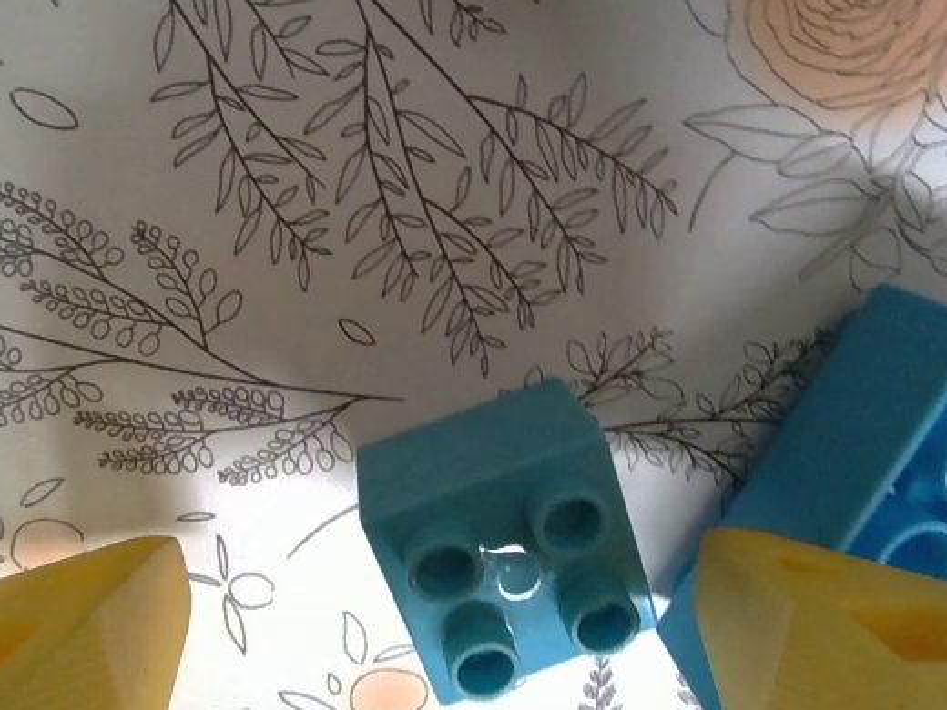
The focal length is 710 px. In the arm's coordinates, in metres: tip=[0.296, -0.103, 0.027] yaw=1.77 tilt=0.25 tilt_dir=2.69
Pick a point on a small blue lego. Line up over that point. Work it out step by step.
Small blue lego: at (505, 559)
Going straight down, the gripper lands at: (442, 564)
Gap right in the picture: about 0.007 m
Gap up in the picture: about 0.004 m
Picture right, in the arm's axes = (cos(yaw), sin(yaw)) = (cos(1.77), sin(1.77)) = (-0.198, 0.980)
Picture up, in the arm's axes = (-sin(yaw), cos(yaw)) = (-0.980, -0.198)
Move = gap right * picture right + gap up * picture up = 0.007 * (-0.198, 0.980) + 0.004 * (-0.980, -0.198) = (-0.005, 0.006) m
New position = tip + move = (0.296, -0.103) + (-0.005, 0.006) = (0.291, -0.097) m
Distance to move = sqrt((-0.005)^2 + 0.006^2) = 0.008 m
Already lined up (within 0.02 m)? 0.008 < 0.02, so yes
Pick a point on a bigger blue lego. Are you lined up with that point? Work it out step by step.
Bigger blue lego: at (915, 450)
Going straight down, the gripper lands at: (442, 564)
Gap right in the picture: about 0.061 m
Gap up in the picture: about 0.014 m
Picture right, in the arm's axes = (cos(yaw), sin(yaw)) = (cos(1.77), sin(1.77)) = (-0.198, 0.980)
Picture up, in the arm's axes = (-sin(yaw), cos(yaw)) = (-0.980, -0.198)
Move = gap right * picture right + gap up * picture up = 0.061 * (-0.198, 0.980) + 0.014 * (-0.980, -0.198) = (-0.026, 0.057) m
New position = tip + move = (0.296, -0.103) + (-0.026, 0.057) = (0.270, -0.046) m
Distance to move = sqrt((-0.026)^2 + 0.057^2) = 0.063 m
Lined up (within 0.02 m)? 0.063 >= 0.02, so no
